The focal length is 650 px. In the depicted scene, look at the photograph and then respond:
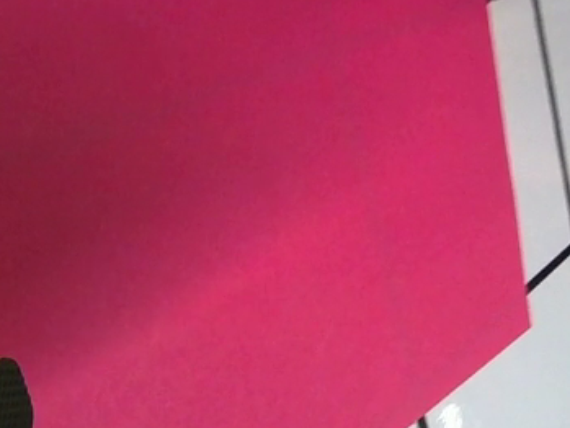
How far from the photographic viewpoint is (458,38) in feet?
0.616

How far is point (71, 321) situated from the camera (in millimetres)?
125

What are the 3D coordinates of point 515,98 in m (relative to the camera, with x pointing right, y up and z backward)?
(0.077, 0.038, -0.209)

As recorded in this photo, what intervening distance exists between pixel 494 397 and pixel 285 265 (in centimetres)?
10.2

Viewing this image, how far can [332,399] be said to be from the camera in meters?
0.168

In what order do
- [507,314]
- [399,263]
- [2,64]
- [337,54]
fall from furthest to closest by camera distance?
[507,314], [399,263], [337,54], [2,64]

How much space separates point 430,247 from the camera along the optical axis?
187 mm

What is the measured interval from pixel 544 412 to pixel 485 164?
0.098m

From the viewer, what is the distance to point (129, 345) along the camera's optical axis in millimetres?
132

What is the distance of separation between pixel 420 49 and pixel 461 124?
0.028 metres

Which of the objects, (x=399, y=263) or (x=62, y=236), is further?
(x=399, y=263)

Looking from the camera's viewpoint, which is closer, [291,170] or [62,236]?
[62,236]

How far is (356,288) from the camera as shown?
16.9 cm

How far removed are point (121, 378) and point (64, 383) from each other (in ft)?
0.037

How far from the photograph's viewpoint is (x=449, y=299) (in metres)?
0.194

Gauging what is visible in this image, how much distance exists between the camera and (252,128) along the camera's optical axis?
0.145 metres

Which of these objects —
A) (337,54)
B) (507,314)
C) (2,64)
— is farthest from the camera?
(507,314)

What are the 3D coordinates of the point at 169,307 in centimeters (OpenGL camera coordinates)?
(-2.4, -1.9, -13.7)

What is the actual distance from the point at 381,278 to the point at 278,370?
3.8 cm

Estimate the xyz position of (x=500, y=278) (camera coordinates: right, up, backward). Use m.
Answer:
(0.071, -0.021, -0.210)

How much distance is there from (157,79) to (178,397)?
2.60 inches

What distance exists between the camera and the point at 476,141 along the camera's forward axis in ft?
0.645

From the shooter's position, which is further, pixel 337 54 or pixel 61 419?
pixel 337 54
